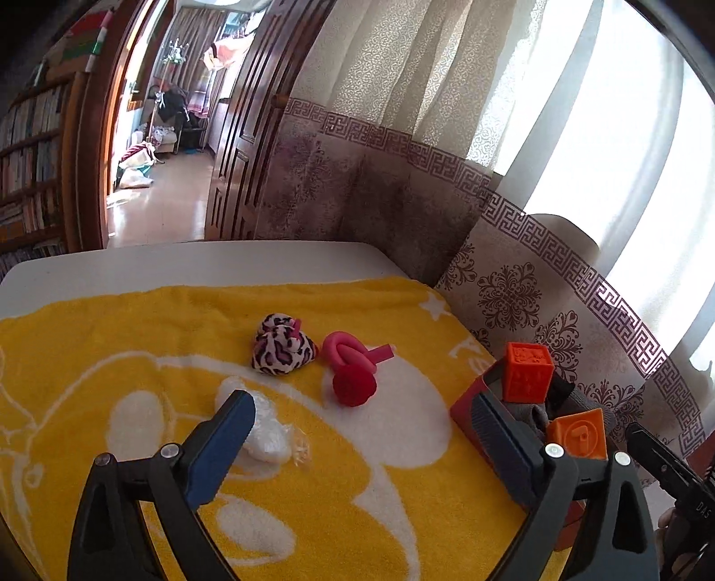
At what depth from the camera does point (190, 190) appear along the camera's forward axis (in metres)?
2.12

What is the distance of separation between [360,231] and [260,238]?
32.8 centimetres

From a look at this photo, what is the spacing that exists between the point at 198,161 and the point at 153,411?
4045 mm

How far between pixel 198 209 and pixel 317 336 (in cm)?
224.0

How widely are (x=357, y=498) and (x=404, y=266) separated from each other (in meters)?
0.44

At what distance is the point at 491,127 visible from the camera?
0.34 metres

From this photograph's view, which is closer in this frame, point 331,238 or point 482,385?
point 482,385

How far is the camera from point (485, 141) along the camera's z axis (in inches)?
14.17

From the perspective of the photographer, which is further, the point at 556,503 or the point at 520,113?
the point at 520,113

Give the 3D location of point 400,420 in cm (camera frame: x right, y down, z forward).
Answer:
(3.8, 10.5, 25.7)

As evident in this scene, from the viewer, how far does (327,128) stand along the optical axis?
44.2 centimetres

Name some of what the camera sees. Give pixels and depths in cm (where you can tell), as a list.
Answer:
- leopard-print heart (282, 344): 23.6 cm
- pink knotted toy (353, 366): 24.8 cm
- towel (111, 380)
- clear plastic wrapper (263, 428)
- white table (178, 263): 32.8 cm

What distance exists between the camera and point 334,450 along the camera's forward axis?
21.0cm

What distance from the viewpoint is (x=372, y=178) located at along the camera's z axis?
0.50 m

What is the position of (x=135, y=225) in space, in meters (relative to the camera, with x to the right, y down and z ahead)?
(-1.687, -0.664, 1.439)

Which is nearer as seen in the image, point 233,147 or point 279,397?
point 279,397

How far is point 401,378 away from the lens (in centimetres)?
30.4

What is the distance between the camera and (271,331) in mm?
248
